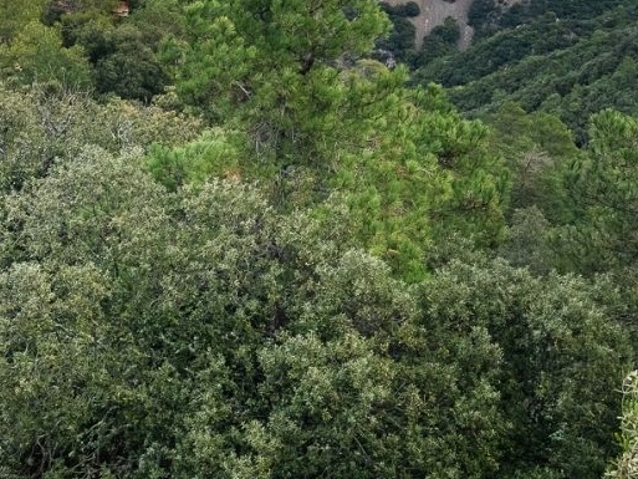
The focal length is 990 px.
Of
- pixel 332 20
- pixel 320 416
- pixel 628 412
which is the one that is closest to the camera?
pixel 628 412

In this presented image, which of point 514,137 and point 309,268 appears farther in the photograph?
point 514,137

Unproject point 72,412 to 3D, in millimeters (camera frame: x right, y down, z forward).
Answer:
(-2650, 1841, 10652)

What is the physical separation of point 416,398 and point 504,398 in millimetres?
1725

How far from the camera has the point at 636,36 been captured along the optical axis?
72.7m

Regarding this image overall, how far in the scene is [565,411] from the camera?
35.4 feet

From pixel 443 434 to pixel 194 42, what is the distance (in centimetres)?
831

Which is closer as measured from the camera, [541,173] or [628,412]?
[628,412]

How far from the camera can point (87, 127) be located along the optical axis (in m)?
16.7

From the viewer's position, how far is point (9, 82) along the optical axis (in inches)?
910

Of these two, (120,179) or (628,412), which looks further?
(120,179)

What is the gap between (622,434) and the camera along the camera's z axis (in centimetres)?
669

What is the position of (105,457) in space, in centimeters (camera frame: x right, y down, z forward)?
(-246, 247, 1141)

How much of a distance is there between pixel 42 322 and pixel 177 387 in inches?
66.9

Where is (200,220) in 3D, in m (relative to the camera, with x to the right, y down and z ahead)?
(-1.43, -0.23, 11.87)

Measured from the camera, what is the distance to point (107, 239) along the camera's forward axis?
12.2 meters

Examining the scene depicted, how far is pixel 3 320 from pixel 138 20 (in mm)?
25513

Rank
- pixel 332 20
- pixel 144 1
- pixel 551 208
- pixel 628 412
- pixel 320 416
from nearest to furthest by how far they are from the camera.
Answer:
1. pixel 628 412
2. pixel 320 416
3. pixel 332 20
4. pixel 551 208
5. pixel 144 1

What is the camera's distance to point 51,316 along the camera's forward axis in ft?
36.1

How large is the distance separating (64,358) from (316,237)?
318 centimetres

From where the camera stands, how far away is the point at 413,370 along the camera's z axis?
1048 centimetres

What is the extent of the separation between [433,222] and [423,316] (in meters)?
4.97

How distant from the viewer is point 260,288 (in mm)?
11099
